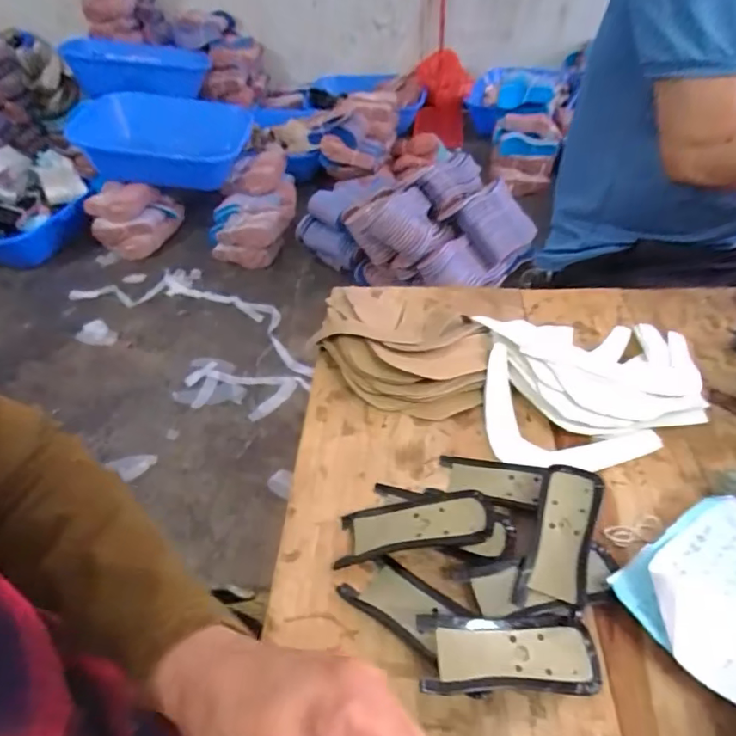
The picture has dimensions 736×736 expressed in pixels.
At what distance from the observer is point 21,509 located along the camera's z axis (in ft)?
0.92

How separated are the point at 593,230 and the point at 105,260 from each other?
176.5cm

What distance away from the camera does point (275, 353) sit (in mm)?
1599

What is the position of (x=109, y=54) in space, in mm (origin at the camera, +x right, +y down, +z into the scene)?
(-1059, -1284, 2156)

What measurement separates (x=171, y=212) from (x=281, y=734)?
6.835 feet

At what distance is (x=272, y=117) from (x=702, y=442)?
254.4cm

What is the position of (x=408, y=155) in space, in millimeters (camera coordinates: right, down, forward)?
(184, -960, 2375)

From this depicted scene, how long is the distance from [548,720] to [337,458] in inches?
9.71

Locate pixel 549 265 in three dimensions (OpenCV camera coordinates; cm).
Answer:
(33.4, -18.9, 96.8)

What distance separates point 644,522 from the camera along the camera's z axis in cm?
41.9

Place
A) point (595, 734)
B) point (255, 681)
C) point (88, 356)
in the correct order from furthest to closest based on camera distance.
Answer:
point (88, 356) → point (595, 734) → point (255, 681)

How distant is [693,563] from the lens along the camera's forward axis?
1.257ft

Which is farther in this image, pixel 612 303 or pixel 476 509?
pixel 612 303

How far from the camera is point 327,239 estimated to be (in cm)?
185.3

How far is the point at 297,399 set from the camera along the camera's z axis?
58.15 inches

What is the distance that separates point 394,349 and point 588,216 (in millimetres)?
570

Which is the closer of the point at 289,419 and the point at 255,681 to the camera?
the point at 255,681

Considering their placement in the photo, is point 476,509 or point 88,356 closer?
point 476,509

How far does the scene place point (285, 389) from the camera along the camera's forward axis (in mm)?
1502

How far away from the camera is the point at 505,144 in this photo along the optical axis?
2.40 meters

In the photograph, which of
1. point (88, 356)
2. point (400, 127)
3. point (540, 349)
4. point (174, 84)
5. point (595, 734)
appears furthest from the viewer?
point (400, 127)

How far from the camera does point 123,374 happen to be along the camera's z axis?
1.58m

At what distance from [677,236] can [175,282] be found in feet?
5.08
